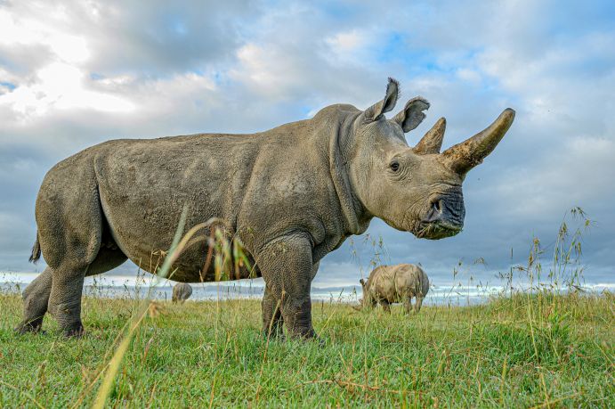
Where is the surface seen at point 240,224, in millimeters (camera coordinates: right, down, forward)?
(-606, 186, 5172)

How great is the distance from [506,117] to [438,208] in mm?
898

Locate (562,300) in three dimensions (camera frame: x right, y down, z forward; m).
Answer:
(3.97, 1.50, 8.88)

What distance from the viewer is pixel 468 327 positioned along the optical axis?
5.20 m

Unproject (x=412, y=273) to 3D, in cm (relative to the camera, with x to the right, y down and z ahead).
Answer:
(228, 149, 1236)

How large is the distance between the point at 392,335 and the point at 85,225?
329 centimetres

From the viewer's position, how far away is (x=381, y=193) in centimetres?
506

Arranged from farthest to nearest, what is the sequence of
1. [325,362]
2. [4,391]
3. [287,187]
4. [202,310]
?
[202,310], [287,187], [325,362], [4,391]

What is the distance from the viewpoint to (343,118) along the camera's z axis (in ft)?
18.6

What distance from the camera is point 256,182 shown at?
5227mm

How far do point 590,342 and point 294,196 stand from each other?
297 centimetres

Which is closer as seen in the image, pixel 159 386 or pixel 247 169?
pixel 159 386

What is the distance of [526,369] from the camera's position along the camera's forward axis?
13.8 ft

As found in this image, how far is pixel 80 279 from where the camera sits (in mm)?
6082

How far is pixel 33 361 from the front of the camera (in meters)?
4.49

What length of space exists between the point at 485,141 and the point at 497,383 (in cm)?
188

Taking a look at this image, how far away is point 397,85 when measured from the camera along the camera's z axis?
5.42 meters

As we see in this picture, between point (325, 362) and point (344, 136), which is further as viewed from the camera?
point (344, 136)

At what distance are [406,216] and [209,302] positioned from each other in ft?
22.1

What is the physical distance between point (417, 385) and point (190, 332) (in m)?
3.27

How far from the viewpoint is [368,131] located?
534 centimetres

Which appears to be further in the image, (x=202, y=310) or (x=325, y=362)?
(x=202, y=310)

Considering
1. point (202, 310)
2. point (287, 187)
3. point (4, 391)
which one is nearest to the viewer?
point (4, 391)
